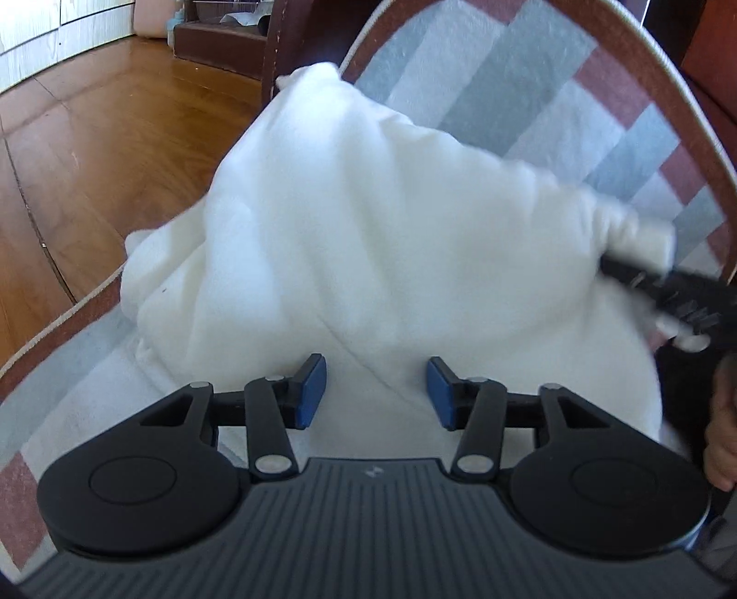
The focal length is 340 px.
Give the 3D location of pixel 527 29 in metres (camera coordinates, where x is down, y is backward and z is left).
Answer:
(-0.200, -0.185, -0.120)

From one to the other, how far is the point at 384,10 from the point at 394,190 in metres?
0.201

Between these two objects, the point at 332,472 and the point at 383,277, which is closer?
the point at 332,472

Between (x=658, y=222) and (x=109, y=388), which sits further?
(x=658, y=222)

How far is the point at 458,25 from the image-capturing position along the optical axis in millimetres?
208

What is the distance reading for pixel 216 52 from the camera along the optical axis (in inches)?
19.23

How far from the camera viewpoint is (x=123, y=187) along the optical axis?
0.798ft

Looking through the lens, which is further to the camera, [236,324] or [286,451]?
[236,324]

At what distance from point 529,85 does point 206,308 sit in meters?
0.273

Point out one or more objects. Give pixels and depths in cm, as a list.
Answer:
- white garment (368,220): 16.1 cm
- striped rug (507,91): 22.8 cm

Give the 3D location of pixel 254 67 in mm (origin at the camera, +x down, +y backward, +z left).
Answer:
(-386, -478, 199)

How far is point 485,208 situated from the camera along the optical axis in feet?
0.561

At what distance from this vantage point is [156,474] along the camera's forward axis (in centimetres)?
5.2

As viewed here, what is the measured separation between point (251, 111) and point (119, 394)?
0.367m

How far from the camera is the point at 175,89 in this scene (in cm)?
39.5

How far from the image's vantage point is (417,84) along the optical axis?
0.260 m

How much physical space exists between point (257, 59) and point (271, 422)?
0.606 m

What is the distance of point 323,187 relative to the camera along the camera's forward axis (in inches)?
6.41
